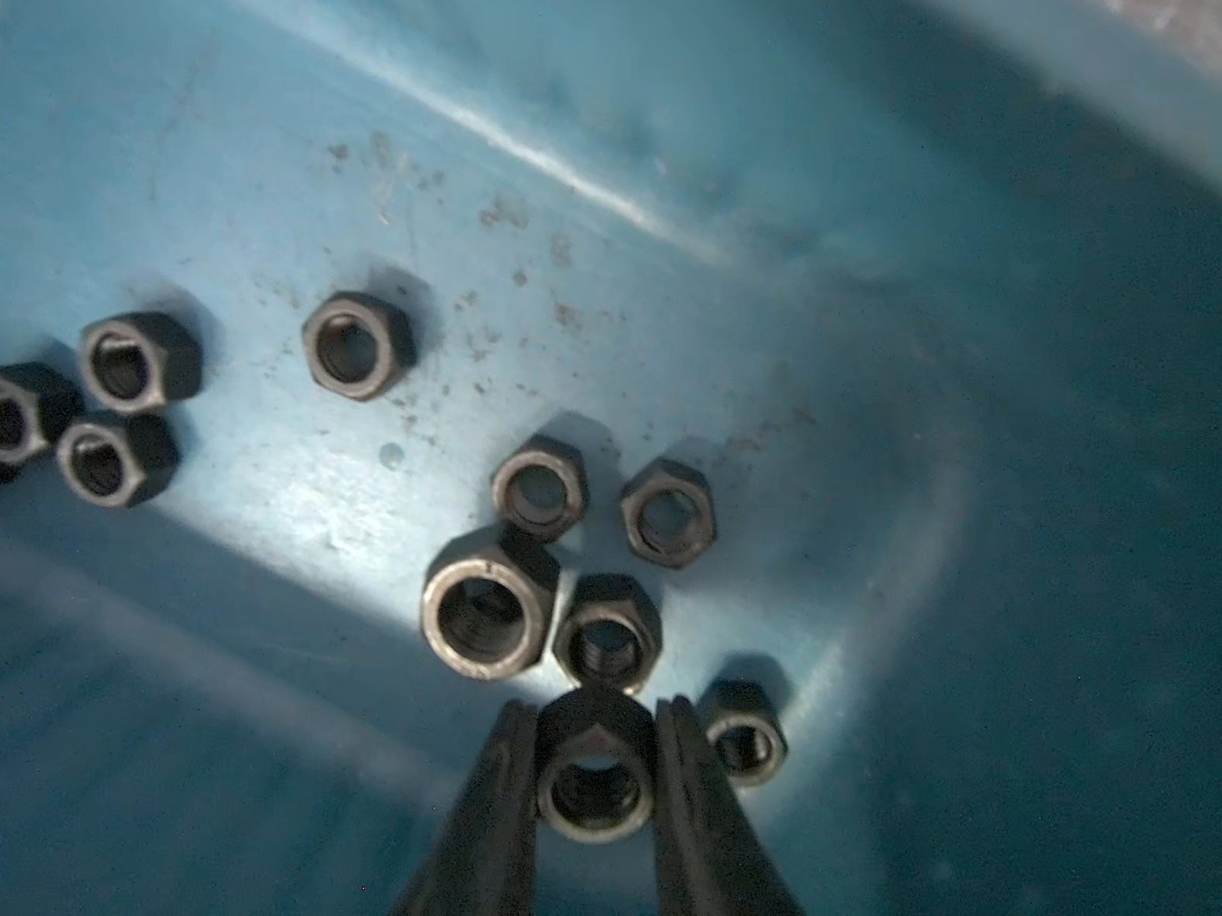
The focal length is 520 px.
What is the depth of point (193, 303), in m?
0.109
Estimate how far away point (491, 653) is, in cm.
10.5
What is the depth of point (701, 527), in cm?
10.4
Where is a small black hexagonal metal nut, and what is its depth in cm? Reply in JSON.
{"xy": [119, 456], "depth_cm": 11.4}
